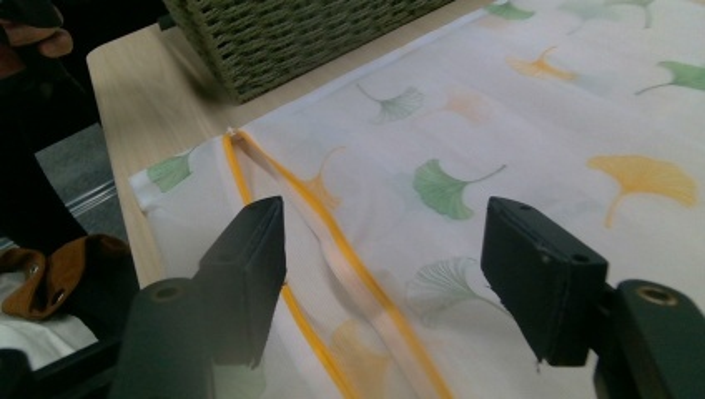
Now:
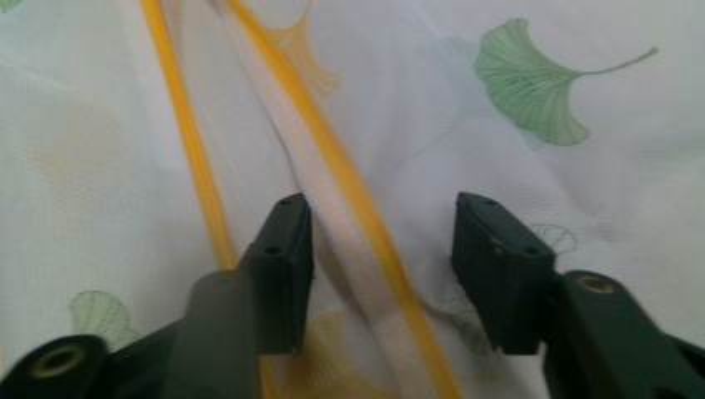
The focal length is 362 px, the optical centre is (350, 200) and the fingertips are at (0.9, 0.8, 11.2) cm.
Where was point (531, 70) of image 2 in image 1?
[442, 184]
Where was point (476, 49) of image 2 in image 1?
[412, 177]
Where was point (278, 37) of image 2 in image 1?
[307, 184]
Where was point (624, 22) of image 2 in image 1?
[487, 154]
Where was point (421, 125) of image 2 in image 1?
[386, 218]
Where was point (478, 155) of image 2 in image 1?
[417, 230]
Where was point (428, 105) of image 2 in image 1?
[389, 208]
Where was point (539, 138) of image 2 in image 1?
[449, 218]
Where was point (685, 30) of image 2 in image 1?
[518, 155]
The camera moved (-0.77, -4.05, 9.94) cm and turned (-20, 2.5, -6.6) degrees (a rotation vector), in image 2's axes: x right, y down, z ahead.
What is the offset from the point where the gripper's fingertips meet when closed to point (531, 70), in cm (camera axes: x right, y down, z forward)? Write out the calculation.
In image 1: (442, 184)
Lens distortion: small
Corrected for the turn = (442, 184) rotated by (20, -2.5, 6.6) degrees = (440, 62)
Shift in x = 440 - 531 = -91 px
Pixels from centre = 440 - 350 = 90 px
Depth = (focal length * move right - pixels from centre * move ahead) / shift = (362 * (-0.77) - 90 * 9.94) / (-91) = (-278.74 - 894.6) / (-91) = -1173.34 / (-91) = 12.9 cm
Right of the camera = (x - centre x) * depth / focal length = (531 - 350) * 12.9 / 362 = 6.5 cm
Down from the camera = (y - centre y) * depth / focal length = (70 - 200) * 12.9 / 362 = -4.6 cm
Offset = (right, down, depth) - fingertips = (6.5, -4.6, 12.9) - (0.9, 0.8, 11.2) = (5.6, -5.4, 1.7) cm
Would closing now pinch that exact spot? no
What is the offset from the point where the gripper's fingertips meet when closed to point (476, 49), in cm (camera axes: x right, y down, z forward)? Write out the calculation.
In image 1: (412, 177)
Lens distortion: small
Corrected for the turn = (412, 177) rotated by (20, -2.5, 6.6) degrees = (410, 50)
Shift in x = 410 - 476 = -66 px
Pixels from centre = 410 - 350 = 60 px
Depth = (focal length * move right - pixels from centre * move ahead) / shift = (362 * (-0.77) - 60 * 9.94) / (-66) = (-278.74 - 596.4) / (-66) = -875.14 / (-66) = 13.3 cm
Right of the camera = (x - centre x) * depth / focal length = (476 - 350) * 13.3 / 362 = 4.6 cm
Down from the camera = (y - centre y) * depth / focal length = (49 - 200) * 13.3 / 362 = -5.5 cm
Offset = (right, down, depth) - fingertips = (4.6, -5.5, 13.3) - (0.9, 0.8, 11.2) = (3.7, -6.3, 2.1) cm
Would closing now pinch that exact spot? no
